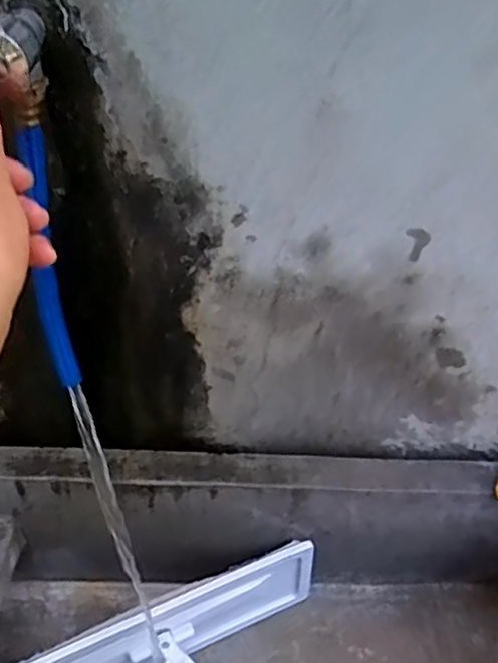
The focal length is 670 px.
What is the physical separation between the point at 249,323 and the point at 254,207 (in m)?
0.113

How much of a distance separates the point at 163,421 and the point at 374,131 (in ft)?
1.115

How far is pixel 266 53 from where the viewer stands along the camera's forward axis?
404mm

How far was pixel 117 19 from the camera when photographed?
38.9 centimetres

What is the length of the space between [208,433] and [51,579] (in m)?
0.259

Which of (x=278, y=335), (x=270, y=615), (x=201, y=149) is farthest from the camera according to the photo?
(x=270, y=615)

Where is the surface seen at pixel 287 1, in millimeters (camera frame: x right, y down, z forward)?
(22, -189, 383)

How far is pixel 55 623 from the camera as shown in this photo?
28.12 inches

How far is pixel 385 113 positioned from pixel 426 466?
36.3 cm

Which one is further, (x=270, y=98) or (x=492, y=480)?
(x=492, y=480)

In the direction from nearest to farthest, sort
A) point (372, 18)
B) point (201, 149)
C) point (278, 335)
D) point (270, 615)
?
point (372, 18) → point (201, 149) → point (278, 335) → point (270, 615)

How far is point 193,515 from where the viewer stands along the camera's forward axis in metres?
0.664

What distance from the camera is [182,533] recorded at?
67.8cm

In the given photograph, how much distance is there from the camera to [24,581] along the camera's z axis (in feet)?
2.389

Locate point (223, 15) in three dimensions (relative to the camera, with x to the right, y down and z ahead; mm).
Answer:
(-15, -183, 387)

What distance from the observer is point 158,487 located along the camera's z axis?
0.636 meters

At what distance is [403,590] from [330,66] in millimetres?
591

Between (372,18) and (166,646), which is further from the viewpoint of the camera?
(166,646)

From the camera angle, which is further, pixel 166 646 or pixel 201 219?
pixel 166 646

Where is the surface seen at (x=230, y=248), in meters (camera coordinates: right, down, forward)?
(-0.014, -0.063, 0.508)

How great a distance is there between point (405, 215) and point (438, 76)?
103 millimetres

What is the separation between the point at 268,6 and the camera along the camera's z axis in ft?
1.262

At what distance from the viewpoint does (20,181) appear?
13.94 inches
